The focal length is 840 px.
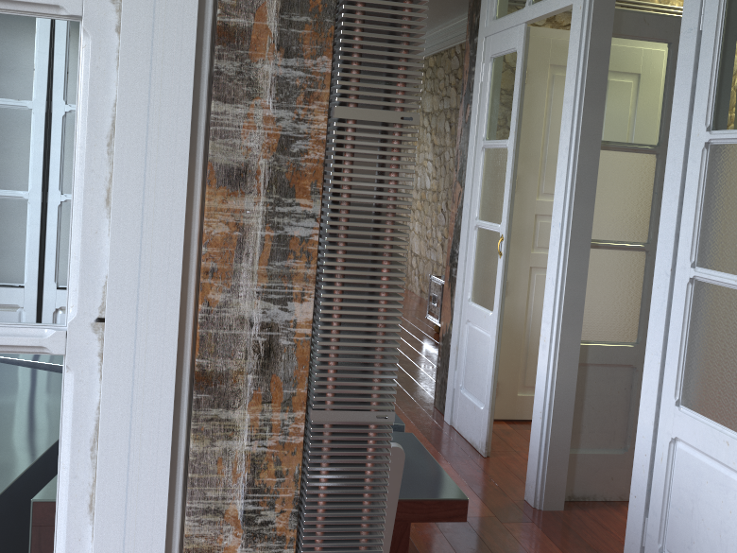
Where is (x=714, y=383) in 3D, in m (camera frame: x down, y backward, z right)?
(0.32, -2.61, 1.05)

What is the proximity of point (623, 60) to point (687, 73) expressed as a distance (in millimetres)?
920

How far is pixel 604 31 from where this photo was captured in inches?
137

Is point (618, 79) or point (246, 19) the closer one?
point (246, 19)

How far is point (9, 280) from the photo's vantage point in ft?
3.47

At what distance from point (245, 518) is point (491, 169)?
3516 millimetres

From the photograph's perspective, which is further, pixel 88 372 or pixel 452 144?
pixel 452 144

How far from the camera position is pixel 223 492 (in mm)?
1123

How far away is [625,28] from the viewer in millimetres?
3592

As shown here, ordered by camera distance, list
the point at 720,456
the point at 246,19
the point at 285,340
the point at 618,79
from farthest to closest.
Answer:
1. the point at 618,79
2. the point at 720,456
3. the point at 285,340
4. the point at 246,19

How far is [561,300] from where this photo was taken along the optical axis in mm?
3608

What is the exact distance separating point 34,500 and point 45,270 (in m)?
0.31

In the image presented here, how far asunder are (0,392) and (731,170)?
2215 mm

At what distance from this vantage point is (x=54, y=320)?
108cm

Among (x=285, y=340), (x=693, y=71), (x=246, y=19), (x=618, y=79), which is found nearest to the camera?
(x=246, y=19)

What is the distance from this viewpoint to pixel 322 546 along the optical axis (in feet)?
3.74

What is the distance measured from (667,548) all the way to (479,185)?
2273 millimetres

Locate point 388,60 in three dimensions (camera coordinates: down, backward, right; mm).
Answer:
(-289, -1106, 27)

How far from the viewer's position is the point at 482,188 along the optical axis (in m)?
4.56

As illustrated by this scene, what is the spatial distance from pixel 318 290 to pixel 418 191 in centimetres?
895

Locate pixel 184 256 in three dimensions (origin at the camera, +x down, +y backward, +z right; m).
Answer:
(-0.03, -1.09, -0.24)

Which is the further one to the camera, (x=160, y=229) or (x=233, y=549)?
(x=233, y=549)

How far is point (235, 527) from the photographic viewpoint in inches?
44.6
